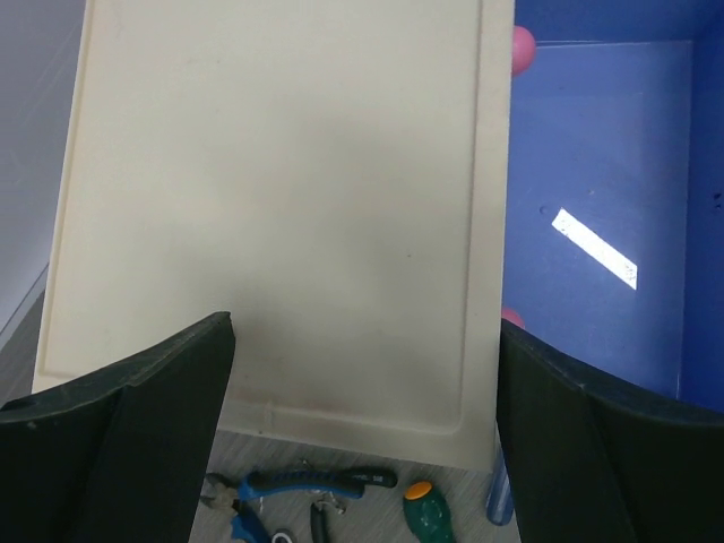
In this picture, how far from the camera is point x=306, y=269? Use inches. 5.5 inches.
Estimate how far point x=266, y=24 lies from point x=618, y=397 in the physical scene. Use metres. 0.152 metres.
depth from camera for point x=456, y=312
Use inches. 5.0 inches.
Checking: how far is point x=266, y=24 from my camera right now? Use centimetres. 15.1 centimetres.
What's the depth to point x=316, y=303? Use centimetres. 13.7 centimetres.
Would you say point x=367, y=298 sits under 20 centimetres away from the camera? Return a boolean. True
